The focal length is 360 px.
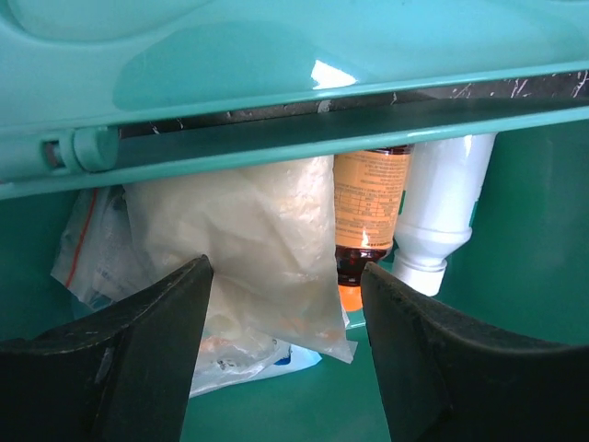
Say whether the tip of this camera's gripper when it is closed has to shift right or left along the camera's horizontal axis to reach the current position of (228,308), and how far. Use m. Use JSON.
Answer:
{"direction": "left", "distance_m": 0.022}

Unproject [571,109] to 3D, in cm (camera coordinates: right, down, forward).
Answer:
(6.8, -2.7, 8.5)

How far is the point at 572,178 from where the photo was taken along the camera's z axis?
0.490 feet

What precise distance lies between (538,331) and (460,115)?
0.149 m

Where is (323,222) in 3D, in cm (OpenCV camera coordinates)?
(1.3, 0.0, 13.3)

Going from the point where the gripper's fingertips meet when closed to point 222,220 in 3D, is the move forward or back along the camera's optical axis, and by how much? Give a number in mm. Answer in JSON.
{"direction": "back", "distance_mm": 25}

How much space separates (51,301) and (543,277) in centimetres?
20.8

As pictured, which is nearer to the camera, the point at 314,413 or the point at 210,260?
the point at 210,260

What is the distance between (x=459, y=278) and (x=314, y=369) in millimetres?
114

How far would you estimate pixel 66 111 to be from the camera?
7.3 centimetres

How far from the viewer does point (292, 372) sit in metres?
0.217

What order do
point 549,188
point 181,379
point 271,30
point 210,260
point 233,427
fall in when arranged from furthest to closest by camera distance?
point 233,427 → point 549,188 → point 210,260 → point 181,379 → point 271,30

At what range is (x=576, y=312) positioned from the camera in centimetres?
16.0

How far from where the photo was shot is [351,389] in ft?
0.666

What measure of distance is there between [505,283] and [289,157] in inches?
7.09

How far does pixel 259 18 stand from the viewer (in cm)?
8.2

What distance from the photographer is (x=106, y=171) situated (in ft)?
0.224

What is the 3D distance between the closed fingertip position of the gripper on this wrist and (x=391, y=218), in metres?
0.064

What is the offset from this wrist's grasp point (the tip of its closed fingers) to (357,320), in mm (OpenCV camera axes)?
(49, 47, 95)

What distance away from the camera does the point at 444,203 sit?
180 mm

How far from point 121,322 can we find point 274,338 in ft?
0.256

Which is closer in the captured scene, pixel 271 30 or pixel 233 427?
pixel 271 30

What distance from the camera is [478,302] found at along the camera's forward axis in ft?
0.740

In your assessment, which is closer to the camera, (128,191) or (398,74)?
(398,74)

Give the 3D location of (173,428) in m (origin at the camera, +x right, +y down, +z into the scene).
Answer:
(-0.034, 0.061, 0.106)

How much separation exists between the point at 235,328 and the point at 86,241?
64 millimetres

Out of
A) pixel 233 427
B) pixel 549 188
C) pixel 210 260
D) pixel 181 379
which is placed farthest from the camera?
pixel 233 427
